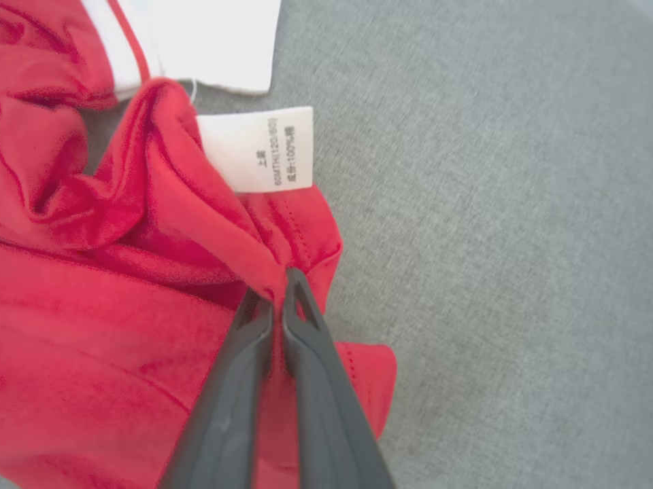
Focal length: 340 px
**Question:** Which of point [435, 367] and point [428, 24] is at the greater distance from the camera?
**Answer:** Point [428, 24].

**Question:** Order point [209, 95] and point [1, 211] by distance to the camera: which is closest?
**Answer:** Point [1, 211].

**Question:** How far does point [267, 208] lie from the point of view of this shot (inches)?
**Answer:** 5.0 inches.

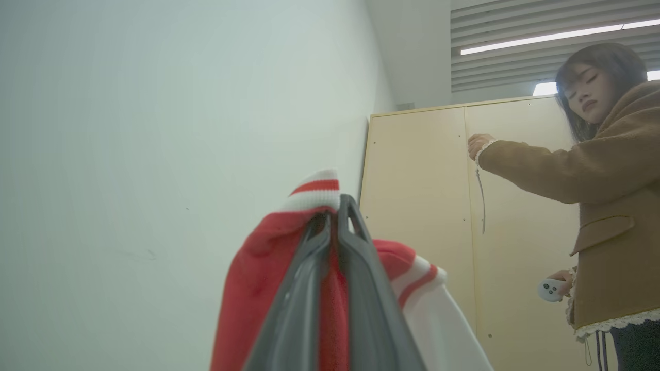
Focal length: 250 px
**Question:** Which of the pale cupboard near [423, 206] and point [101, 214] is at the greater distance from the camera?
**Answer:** The pale cupboard near [423, 206].

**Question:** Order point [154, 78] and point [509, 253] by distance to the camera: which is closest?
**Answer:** Point [154, 78].

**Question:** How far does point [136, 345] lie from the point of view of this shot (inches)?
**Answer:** 17.2 inches.

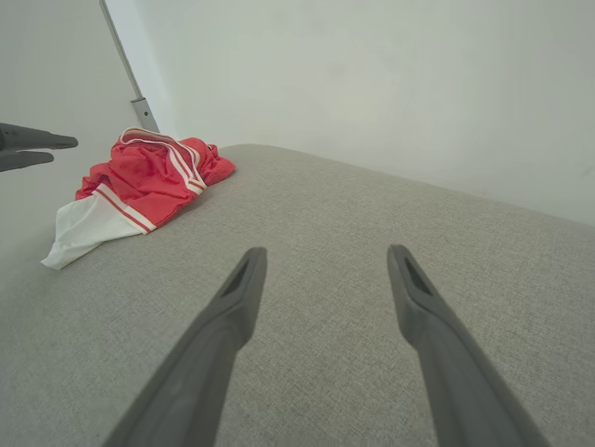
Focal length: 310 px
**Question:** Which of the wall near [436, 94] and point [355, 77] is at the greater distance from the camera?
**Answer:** Point [355, 77].

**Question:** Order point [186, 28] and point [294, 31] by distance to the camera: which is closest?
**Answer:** Point [294, 31].

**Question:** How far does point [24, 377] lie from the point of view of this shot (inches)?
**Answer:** 10.2 inches.

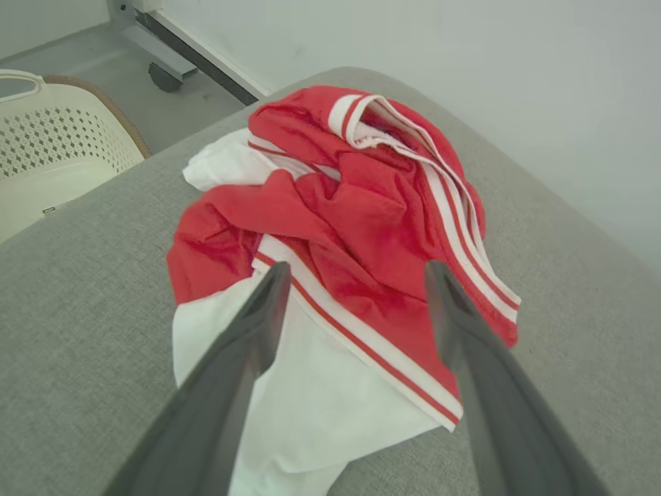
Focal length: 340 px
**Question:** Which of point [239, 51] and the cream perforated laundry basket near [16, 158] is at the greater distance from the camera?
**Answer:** Point [239, 51].

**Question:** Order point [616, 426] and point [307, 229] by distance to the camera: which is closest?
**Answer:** Point [307, 229].

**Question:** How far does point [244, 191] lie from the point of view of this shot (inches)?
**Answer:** 7.0 inches.

